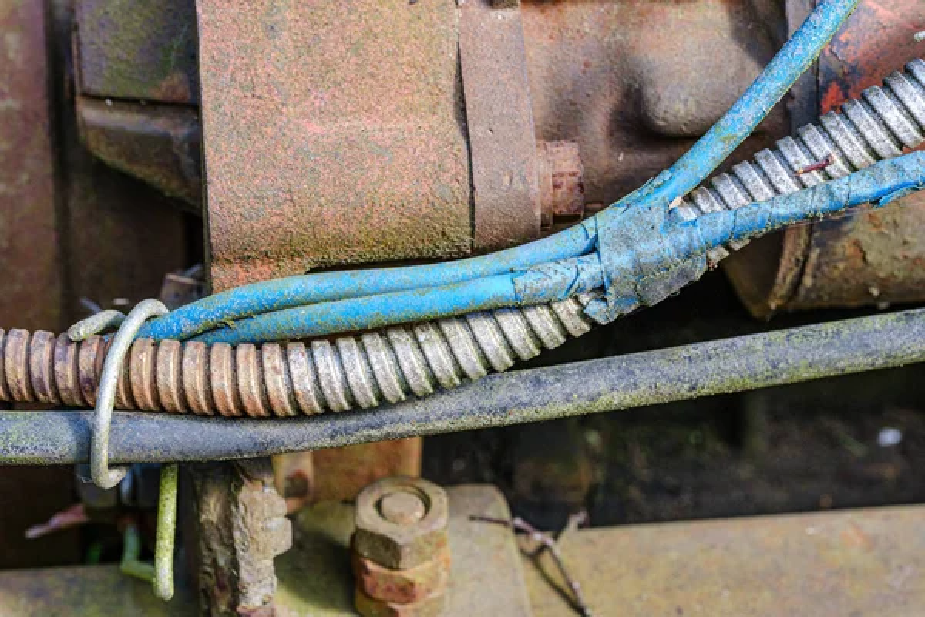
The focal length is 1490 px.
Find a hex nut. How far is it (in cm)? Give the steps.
Position in the image: (396, 534)
Opposite edges: (353, 537), (447, 512)
Apparent span = sqrt((447 - 353)^2 + (537 - 512)^2) = 97 px
True span ≈ 2.7 cm
Distance from the camera = focal length * true span / apparent span = 1490 * 2.7 / 97 = 41.5 cm
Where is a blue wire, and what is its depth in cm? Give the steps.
Position in the image: (585, 270)
Opposite edges: (196, 338), (924, 178)
Apparent span = sqrt((924 - 196)^2 + (338 - 178)^2) = 745 px
True span ≈ 17.8 cm
Distance from the camera = focal length * true span / apparent span = 1490 * 17.8 / 745 = 35.6 cm
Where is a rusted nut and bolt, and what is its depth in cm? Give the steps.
Position in the image: (560, 182)
Opposite edges: (558, 142), (561, 222)
Apparent span = sqrt((561 - 558)^2 + (222 - 142)^2) = 80 px
True span ≈ 2.1 cm
Distance from the camera = focal length * true span / apparent span = 1490 * 2.1 / 80 = 39.1 cm
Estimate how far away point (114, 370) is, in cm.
35.3
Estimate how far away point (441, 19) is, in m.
0.380
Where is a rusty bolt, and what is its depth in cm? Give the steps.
Position in the image: (403, 579)
Opposite edges: (356, 582), (447, 577)
Apparent span = sqrt((447 - 356)^2 + (582 - 577)^2) = 91 px
True span ≈ 2.6 cm
Distance from the camera = focal length * true span / apparent span = 1490 * 2.6 / 91 = 42.6 cm
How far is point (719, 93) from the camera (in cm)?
39.6
